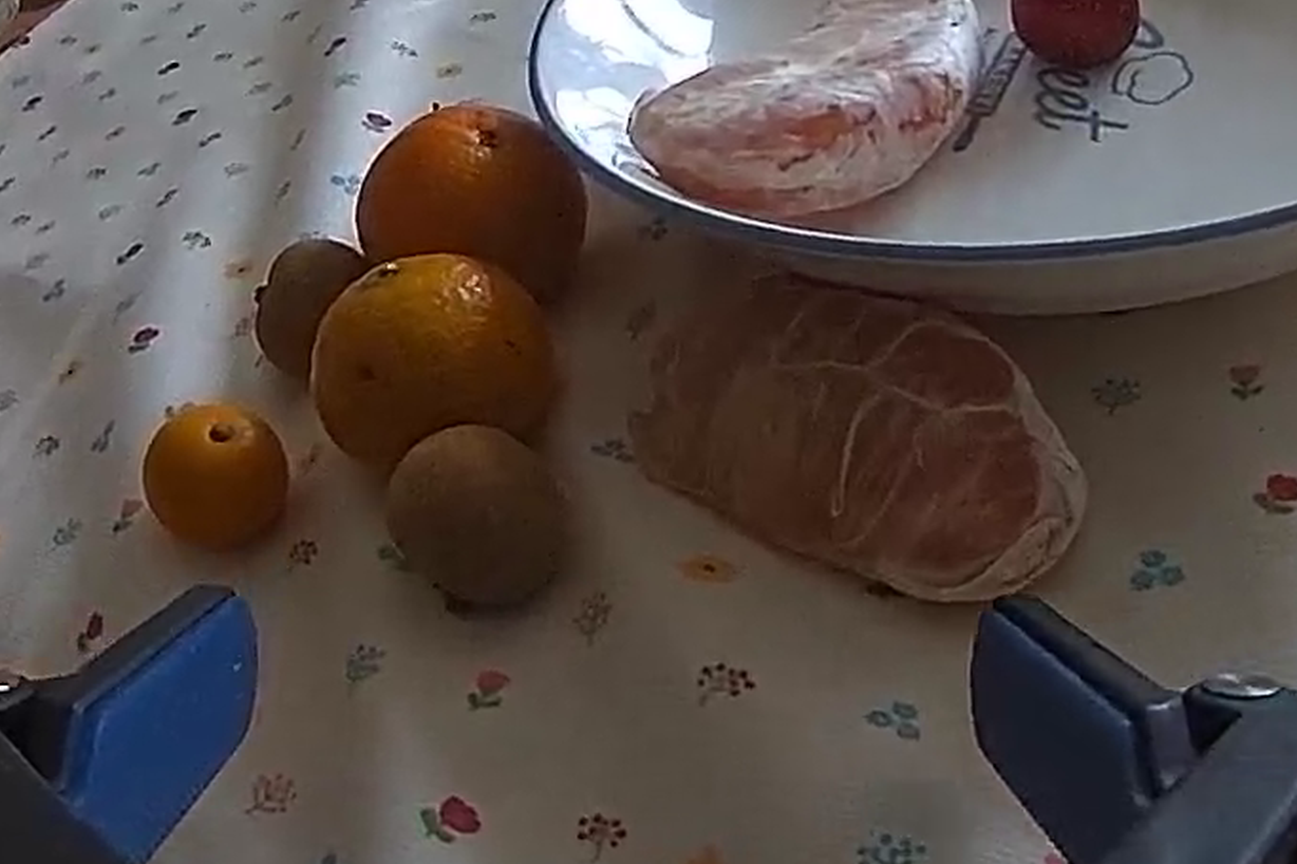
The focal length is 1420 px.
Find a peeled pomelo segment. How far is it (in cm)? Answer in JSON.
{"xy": [864, 437], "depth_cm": 19.0}
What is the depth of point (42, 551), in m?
0.25
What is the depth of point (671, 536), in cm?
20.7
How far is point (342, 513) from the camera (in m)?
0.23
